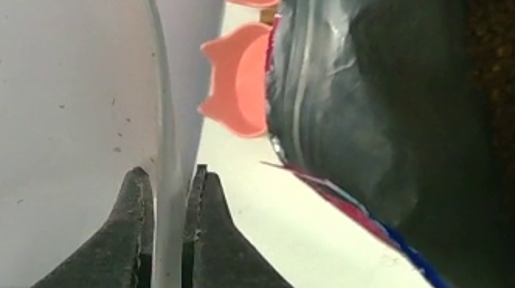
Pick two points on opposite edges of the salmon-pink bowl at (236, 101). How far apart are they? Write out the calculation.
Real size ≈ 11.5 cm
Edge pixels: (232, 130), (236, 29)
Size in pixels = √((236 - 232)² + (130 - 29)²) = 101 px
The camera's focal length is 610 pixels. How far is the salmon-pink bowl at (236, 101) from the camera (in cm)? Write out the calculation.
Distance = focal length × real size / size in pixels = 610 × 11.5 / 101 = 69.5 cm
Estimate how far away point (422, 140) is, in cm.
30.5
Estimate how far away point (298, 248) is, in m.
0.67
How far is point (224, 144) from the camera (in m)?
0.78
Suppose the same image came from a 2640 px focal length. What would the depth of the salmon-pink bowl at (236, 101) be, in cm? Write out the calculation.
Distance = focal length × real size / size in pixels = 2640 × 11.5 / 101 = 300.6 cm
